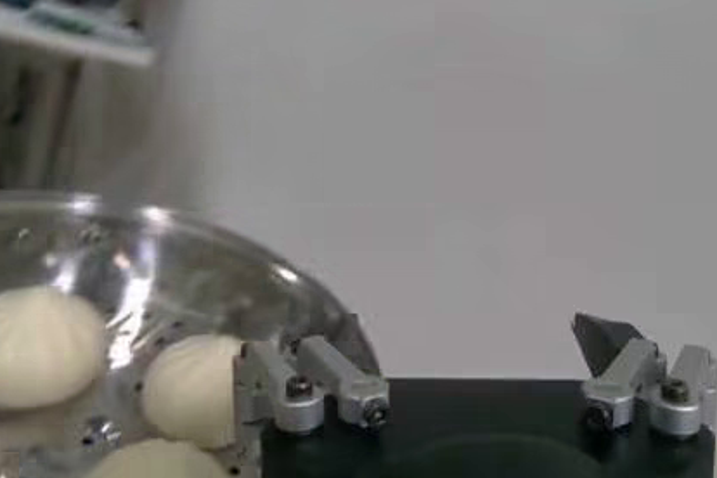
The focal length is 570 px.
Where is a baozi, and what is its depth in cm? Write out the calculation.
Pixel: (25, 347)
Endpoints: (13, 289), (33, 408)
Span in the image = √((33 - 13)² + (408 - 289)²) = 121 px
True span ≈ 7.3 cm
Depth = focal length · true span / span in the image = 570 · 7.3 / 121 = 34.4 cm
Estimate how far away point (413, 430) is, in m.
0.142
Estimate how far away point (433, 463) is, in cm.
12.9
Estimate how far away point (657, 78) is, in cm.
42.8
